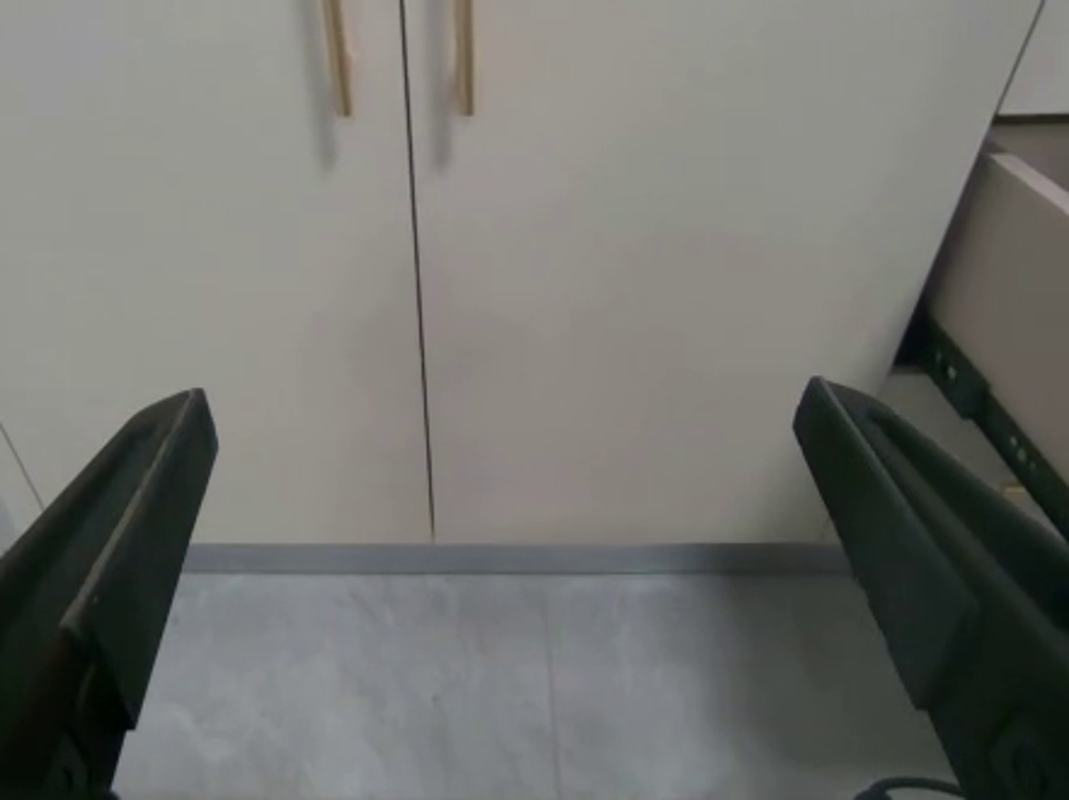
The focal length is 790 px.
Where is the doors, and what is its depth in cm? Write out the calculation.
Position in the image: (648, 267)
Edges: (422, 271), (927, 271)
Span in the image = 927 - 422 = 505 px
Actual span ~ 39.0 cm
Depth = focal length * actual span / span in the image = 790 * 39.0 / 505 = 61.0 cm
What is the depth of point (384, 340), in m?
0.66
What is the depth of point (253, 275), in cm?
61.9
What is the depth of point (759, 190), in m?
0.56
